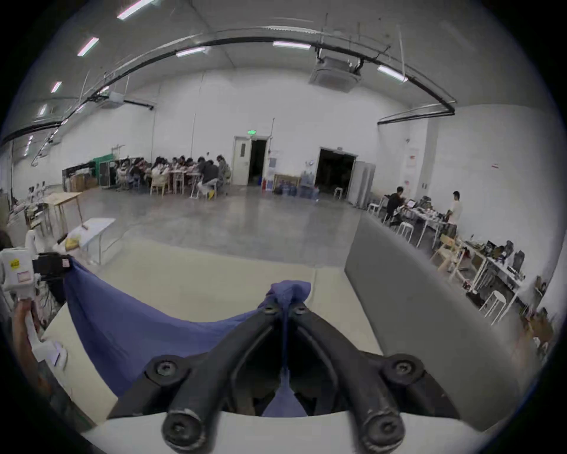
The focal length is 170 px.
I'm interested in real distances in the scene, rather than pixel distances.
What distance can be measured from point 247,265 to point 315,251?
165.7cm

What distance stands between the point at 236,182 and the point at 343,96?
5.92 m

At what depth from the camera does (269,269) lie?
1.25 meters

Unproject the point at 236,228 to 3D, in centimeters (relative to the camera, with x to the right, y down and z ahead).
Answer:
(-86.2, 2.7, 304.0)

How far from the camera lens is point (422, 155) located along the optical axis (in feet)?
16.12

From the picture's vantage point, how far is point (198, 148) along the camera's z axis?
6165mm

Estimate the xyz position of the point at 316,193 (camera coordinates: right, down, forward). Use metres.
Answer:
(1.212, -1.248, 6.062)

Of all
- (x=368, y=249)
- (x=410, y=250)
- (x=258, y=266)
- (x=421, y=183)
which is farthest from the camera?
(x=421, y=183)

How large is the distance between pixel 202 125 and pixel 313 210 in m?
5.86

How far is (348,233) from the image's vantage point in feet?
11.93

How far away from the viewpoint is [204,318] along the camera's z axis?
2.433 ft

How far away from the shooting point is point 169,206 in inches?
142.04

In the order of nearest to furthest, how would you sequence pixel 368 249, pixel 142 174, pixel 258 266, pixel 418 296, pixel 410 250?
pixel 418 296 → pixel 410 250 → pixel 368 249 → pixel 258 266 → pixel 142 174

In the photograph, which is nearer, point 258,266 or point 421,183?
point 258,266

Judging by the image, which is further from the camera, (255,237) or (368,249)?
(255,237)

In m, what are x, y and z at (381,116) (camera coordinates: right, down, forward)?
(4.329, -4.839, 5.497)

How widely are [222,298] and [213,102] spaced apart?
302.97 inches

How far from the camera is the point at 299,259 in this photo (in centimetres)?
239.0

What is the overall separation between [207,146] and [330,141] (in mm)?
5140

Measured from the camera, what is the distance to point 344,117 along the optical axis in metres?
5.67

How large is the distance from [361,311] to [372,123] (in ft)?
25.14

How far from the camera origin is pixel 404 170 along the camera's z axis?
239.95 inches
